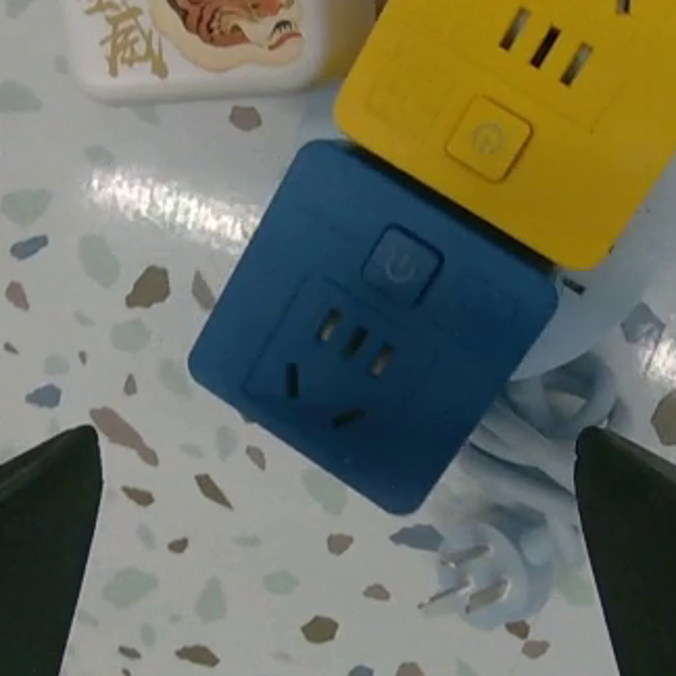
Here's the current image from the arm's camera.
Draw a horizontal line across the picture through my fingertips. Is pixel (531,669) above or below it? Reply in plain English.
In the picture, pixel (531,669) is below the fingertips.

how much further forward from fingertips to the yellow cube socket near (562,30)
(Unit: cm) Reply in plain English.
In the pointing direction, the distance still to close between the jaws and the yellow cube socket near (562,30) is 5.4 centimeters.

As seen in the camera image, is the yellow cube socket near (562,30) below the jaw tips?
No.

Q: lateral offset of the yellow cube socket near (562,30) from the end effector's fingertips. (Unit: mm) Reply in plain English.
The side-to-side move that centers the gripper on the yellow cube socket near (562,30) is 40 millimeters right.

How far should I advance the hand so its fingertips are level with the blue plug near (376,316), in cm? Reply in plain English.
The remaining forward travel before the fingers are even with the blue plug near (376,316) is 2.7 centimeters.

